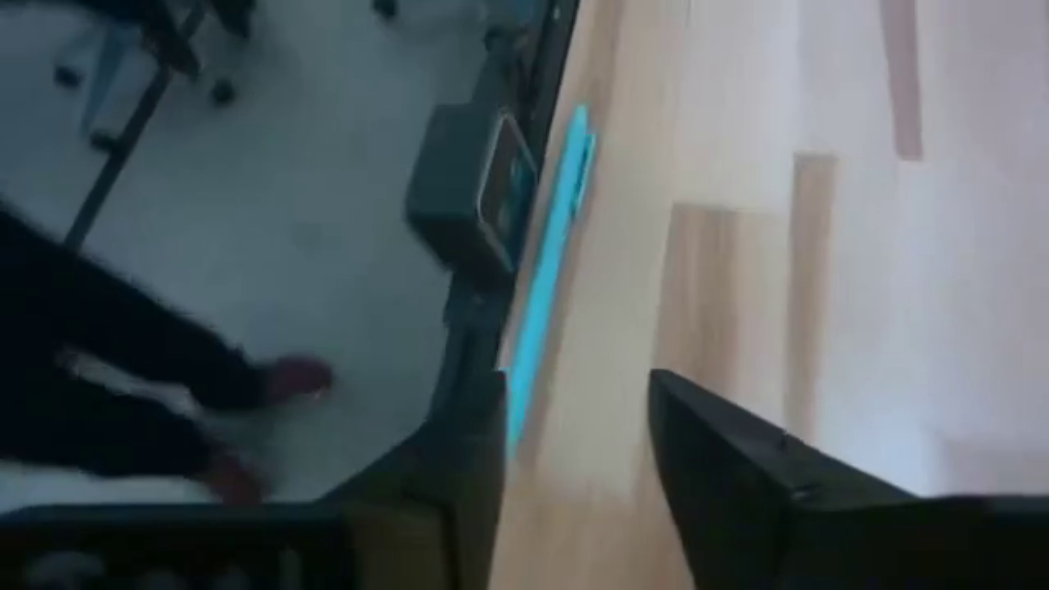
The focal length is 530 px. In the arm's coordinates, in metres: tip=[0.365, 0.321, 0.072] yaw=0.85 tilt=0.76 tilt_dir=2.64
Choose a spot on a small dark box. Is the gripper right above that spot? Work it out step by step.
Small dark box: at (477, 189)
Going straight down, the gripper lands at: (602, 435)
Error right in the image ≈ -0.030 m
Error up in the image ≈ 0.066 m
Image right, in the arm's axes = (cos(yaw), sin(yaw)) = (cos(0.85), sin(0.85)) = (0.660, 0.751)
Image up, in the arm's axes = (-sin(yaw), cos(yaw)) = (-0.751, 0.660)
Move = error right × image right + error up × image up = -0.030 × (0.660, 0.751) + 0.066 × (-0.751, 0.660) = (-0.069, 0.021) m
Goal = tip + move = (0.365, 0.321) + (-0.069, 0.021) = (0.296, 0.342) m
Length of the move = √((-0.069)² + 0.021²) = 0.072 m
Lined up (within 0.02 m)? 0.072 ≥ 0.02, so no
